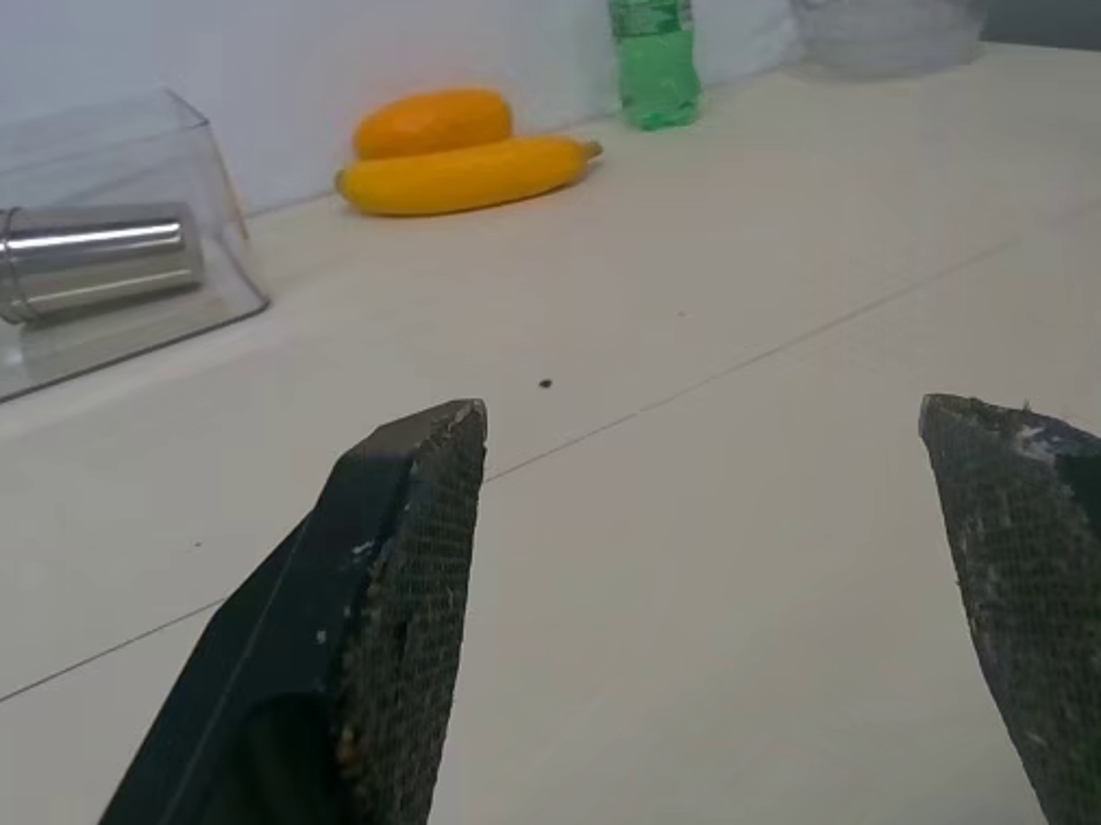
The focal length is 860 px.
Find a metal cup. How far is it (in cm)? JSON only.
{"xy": [42, 262], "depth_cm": 42.1}
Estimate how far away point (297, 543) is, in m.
0.070
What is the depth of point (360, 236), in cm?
51.3
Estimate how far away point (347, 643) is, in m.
0.061
